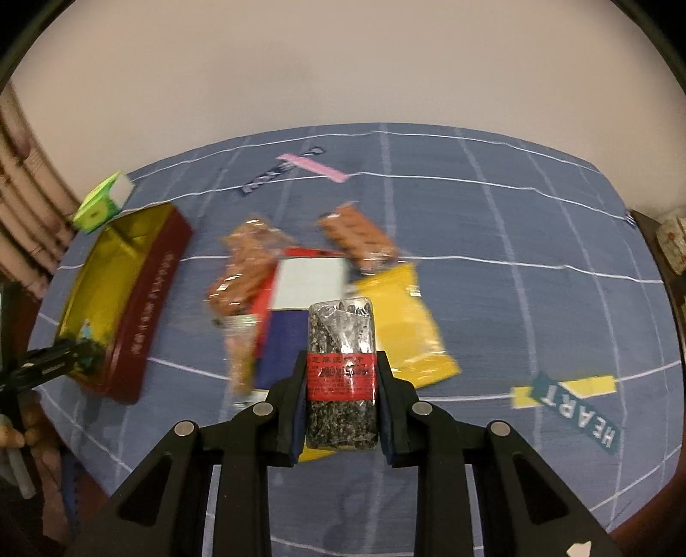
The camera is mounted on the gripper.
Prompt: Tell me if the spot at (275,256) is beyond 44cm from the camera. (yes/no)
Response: no

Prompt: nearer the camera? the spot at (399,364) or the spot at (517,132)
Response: the spot at (399,364)

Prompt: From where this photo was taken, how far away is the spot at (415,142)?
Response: approx. 33.9cm

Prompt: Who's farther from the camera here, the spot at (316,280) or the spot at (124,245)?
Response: the spot at (124,245)

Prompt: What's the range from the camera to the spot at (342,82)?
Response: approx. 32.9cm

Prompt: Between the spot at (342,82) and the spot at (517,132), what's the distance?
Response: approx. 31.6cm

